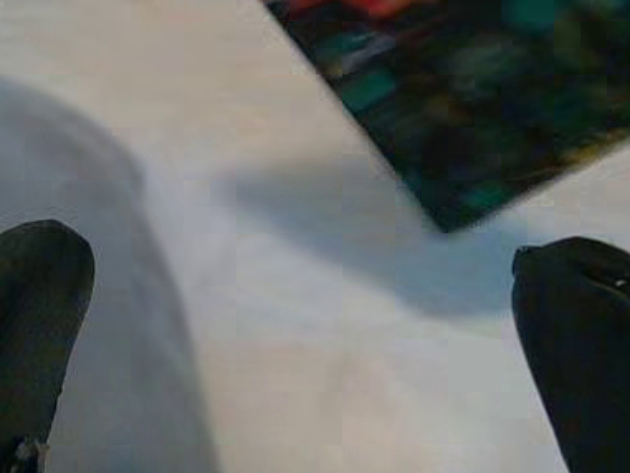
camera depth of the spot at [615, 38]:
24.1 cm
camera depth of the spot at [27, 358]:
7.7 cm
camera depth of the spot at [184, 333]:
35.5 cm
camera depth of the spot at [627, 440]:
8.0 cm
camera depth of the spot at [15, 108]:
30.8 cm
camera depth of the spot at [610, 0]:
23.5 cm
